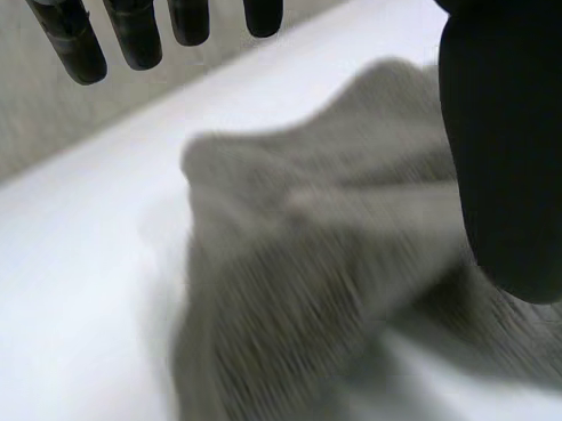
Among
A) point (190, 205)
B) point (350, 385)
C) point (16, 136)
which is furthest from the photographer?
point (16, 136)

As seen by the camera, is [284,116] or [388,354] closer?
[388,354]

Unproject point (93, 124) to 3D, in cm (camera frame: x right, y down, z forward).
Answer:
(-28.6, -13.1, 67.6)

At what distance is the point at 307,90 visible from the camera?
592mm

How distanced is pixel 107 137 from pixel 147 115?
6.7 centimetres

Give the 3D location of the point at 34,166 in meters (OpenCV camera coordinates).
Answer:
(-0.366, -0.066, 0.658)

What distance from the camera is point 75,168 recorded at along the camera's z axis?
24.20 inches

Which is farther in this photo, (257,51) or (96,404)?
(257,51)

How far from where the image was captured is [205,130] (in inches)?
23.50

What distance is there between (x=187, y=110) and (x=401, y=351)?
47.5 cm

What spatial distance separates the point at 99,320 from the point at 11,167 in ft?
1.22

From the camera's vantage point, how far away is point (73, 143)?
671mm

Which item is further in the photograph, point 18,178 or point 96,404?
point 18,178

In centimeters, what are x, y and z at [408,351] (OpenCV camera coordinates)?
(8.6, 9.6, 30.6)

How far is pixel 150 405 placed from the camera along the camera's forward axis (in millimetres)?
332

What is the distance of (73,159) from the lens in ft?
2.09

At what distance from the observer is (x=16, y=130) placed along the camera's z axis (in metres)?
0.63

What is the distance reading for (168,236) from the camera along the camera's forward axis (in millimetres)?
466

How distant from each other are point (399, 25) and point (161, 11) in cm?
35.5

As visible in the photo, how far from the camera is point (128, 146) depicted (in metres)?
0.62

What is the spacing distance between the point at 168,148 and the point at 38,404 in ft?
1.11

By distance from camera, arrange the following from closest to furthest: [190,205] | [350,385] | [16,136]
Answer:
[350,385] < [190,205] < [16,136]

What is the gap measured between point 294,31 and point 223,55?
5.07 inches
